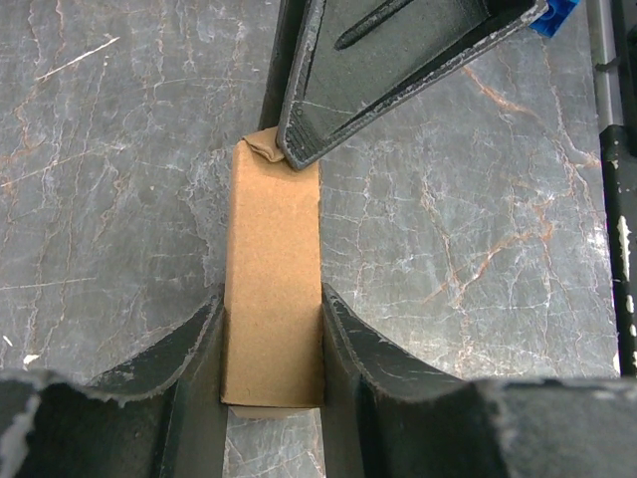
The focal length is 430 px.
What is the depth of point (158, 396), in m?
0.058
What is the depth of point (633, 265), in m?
0.272
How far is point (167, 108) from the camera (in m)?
0.305
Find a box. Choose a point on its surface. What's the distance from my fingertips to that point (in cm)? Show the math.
Where the fingertips would meet: pixel (273, 294), depth ≈ 14.9 cm
Box: pixel (274, 289), depth ≈ 11.9 cm
Ahead = object depth - fingertip depth = 11.9 - 14.9 = -3.0 cm
Right of the fingertips ≈ 0.0 cm
Down from the fingertips ≈ -0.5 cm
Total distance = √(ahead² + right² + down²) = √((-3.0)² + 0.0² + (-0.5)²) = 3.0 cm
